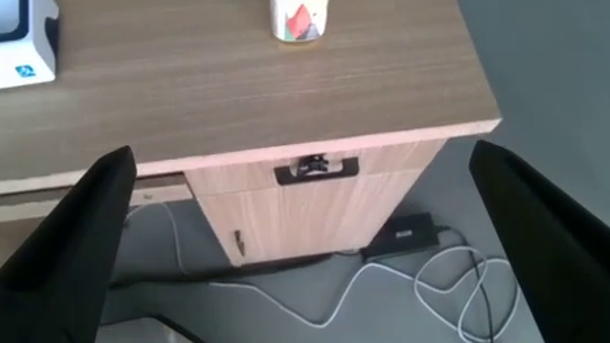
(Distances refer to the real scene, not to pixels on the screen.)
distance between pixel x=398, y=193 and pixel x=585, y=178 ... 89 cm.
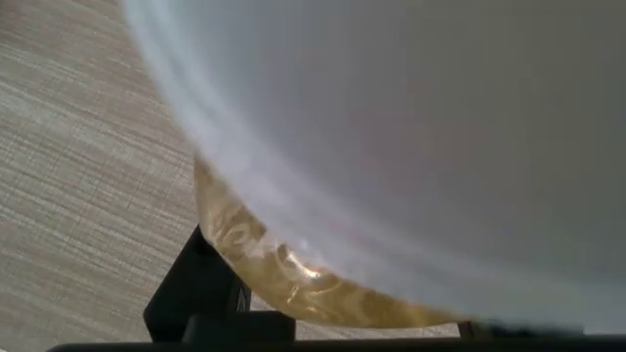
distance between pixel x=67, y=160 and pixel x=101, y=72 ... 6 cm.
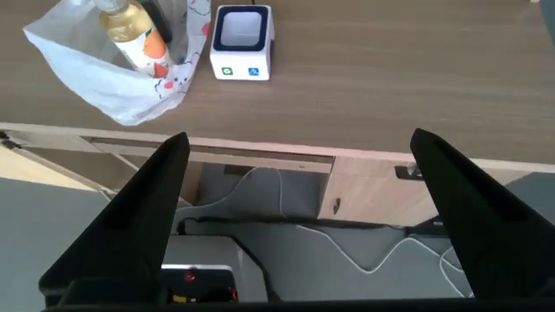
distance between pixel x=317, y=165 and pixel x=21, y=97 ... 57 cm.
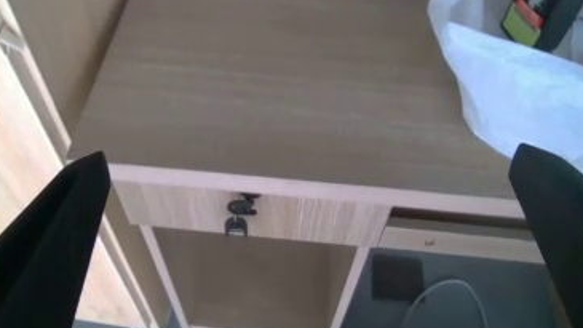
distance between pixel x=411, y=264 and pixel x=139, y=119 ... 87 cm.
